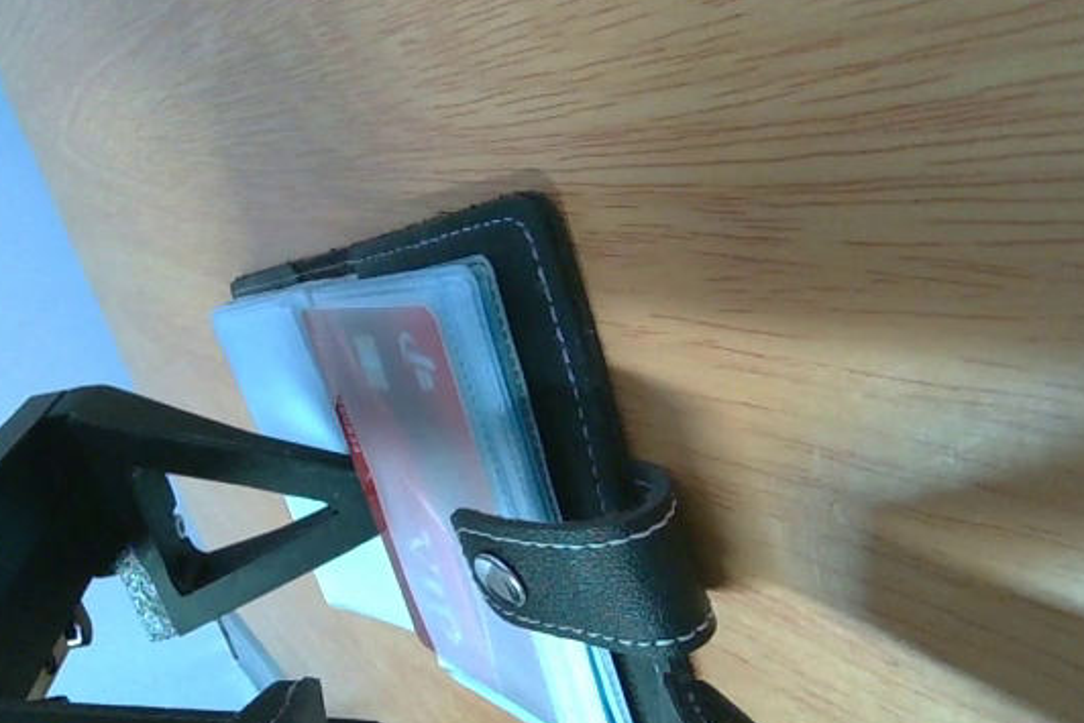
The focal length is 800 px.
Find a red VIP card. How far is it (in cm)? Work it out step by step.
Pixel: (384, 361)
Opposite edges: (365, 309), (502, 692)
Span in the image = √((502 − 365)² + (692 − 309)²) = 407 px
True span ≈ 8.2 cm
Distance from the camera = focal length × true span ÷ span in the image = 800 × 8.2 ÷ 407 = 16.1 cm
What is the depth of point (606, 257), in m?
0.103
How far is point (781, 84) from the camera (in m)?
0.074
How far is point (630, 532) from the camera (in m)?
0.100
